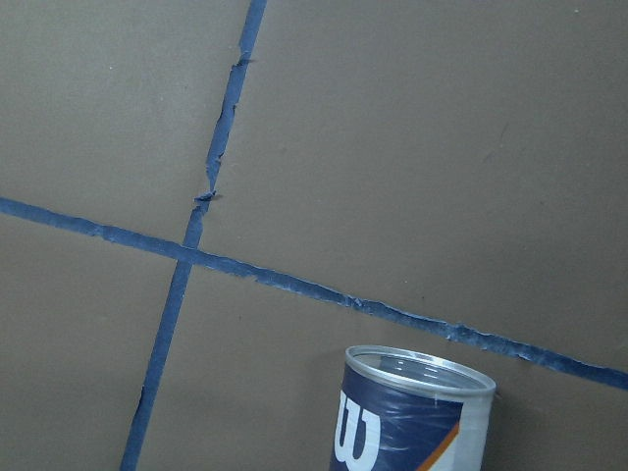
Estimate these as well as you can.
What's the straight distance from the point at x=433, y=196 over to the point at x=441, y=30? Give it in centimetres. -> approx. 10.5 cm
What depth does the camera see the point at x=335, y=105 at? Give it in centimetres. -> approx. 28.9 cm
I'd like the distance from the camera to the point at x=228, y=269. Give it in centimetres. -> approx. 28.9 cm
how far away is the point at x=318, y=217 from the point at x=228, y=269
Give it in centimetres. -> approx. 6.6 cm
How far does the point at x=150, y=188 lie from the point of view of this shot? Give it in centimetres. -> approx. 29.6 cm
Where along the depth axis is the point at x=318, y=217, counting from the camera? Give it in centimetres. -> approx. 28.5 cm
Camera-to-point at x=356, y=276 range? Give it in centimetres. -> approx. 28.1 cm
